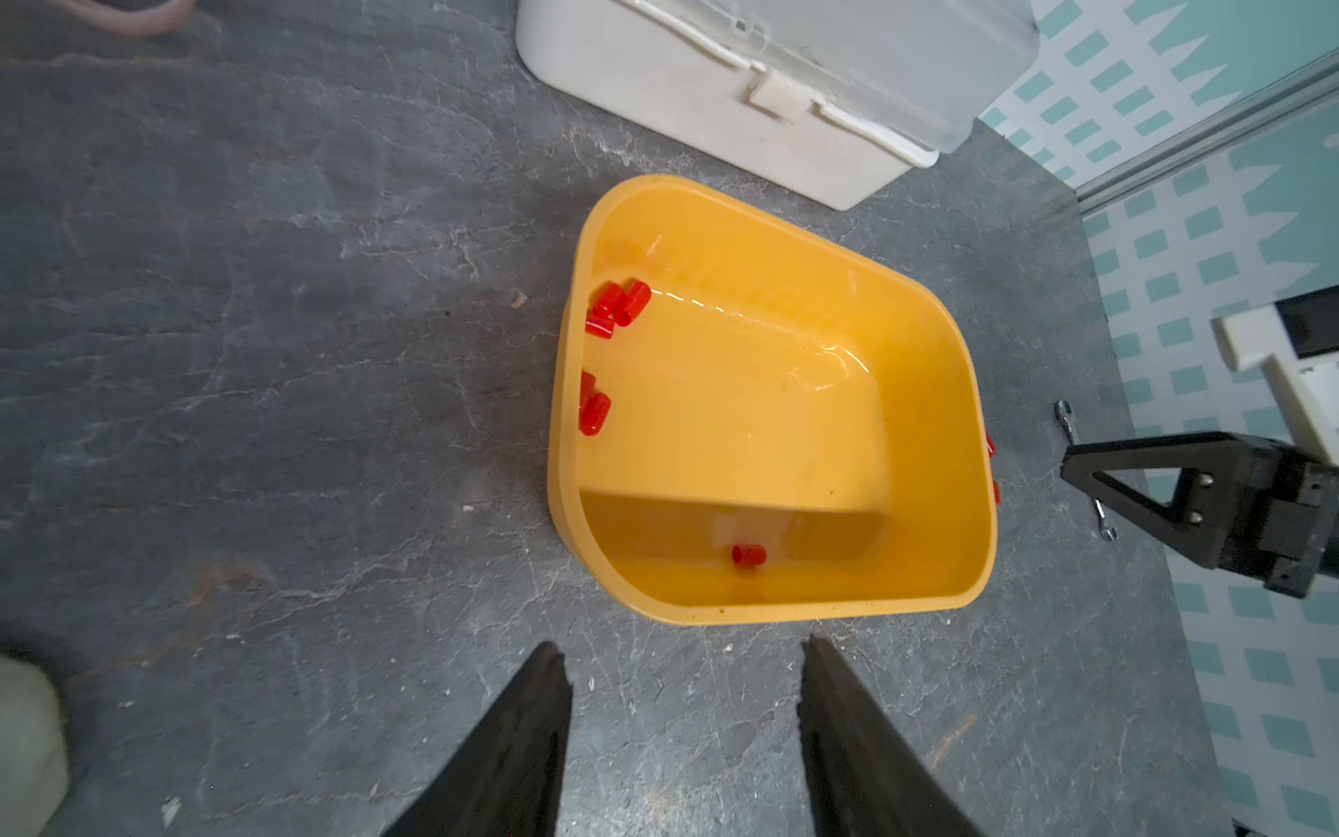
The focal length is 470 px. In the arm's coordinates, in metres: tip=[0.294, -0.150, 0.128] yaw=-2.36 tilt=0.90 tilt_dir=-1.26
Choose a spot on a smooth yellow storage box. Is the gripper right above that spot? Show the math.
Smooth yellow storage box: pixel (792, 431)
Going straight down, the gripper lands at: (535, 619)
Error right in the image ~ 0.141 m
Error up in the image ~ 0.090 m
Image right, in the arm's axes = (cos(yaw), sin(yaw)) = (cos(-2.36), sin(-2.36)) = (-0.710, -0.704)
Image up, in the arm's axes = (-sin(yaw), cos(yaw)) = (0.704, -0.710)
Move = error right * image right + error up * image up = 0.141 * (-0.710, -0.704) + 0.090 * (0.704, -0.710) = (-0.037, -0.163) m
Target = tip + move = (0.294, -0.150) + (-0.037, -0.163) = (0.257, -0.313) m
Length of the move = sqrt((-0.037)**2 + (-0.163)**2) = 0.167 m
Lined up (within 0.02 m)? 0.167 >= 0.02, so no
